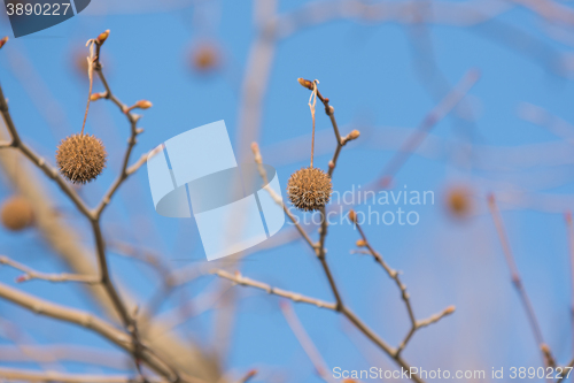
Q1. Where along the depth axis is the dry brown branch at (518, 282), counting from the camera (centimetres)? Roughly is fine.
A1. I'd estimate 47 centimetres.

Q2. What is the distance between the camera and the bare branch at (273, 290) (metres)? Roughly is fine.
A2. I'd estimate 0.48 metres.

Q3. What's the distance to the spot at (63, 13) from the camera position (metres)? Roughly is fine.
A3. It's roughly 0.54 metres from the lens.

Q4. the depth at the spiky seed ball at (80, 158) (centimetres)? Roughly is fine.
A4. Looks like 44 centimetres.

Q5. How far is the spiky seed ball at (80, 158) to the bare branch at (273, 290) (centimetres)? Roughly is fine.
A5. It's about 15 centimetres.

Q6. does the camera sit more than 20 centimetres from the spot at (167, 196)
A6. Yes.

